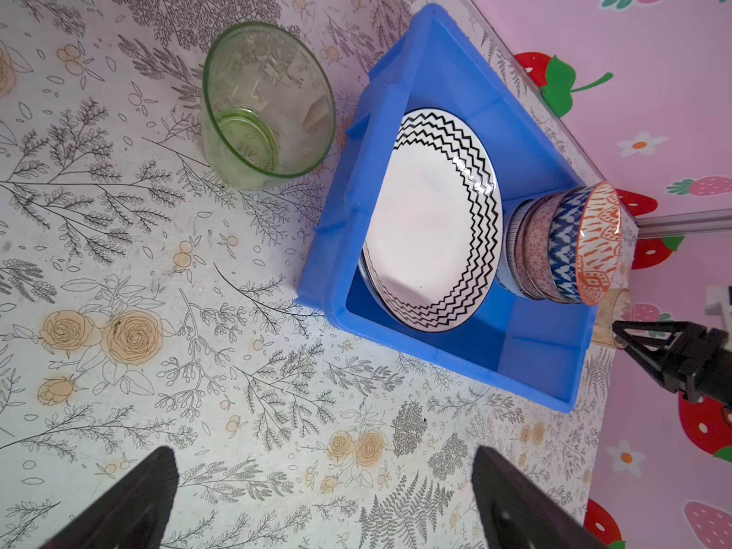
true distance the point at x=529, y=489 to the point at x=617, y=382 - 87.9 cm.
the point at x=529, y=489 z distance from camera - 7.6 cm.
the point at x=63, y=250 distance to camera - 18.8 cm.
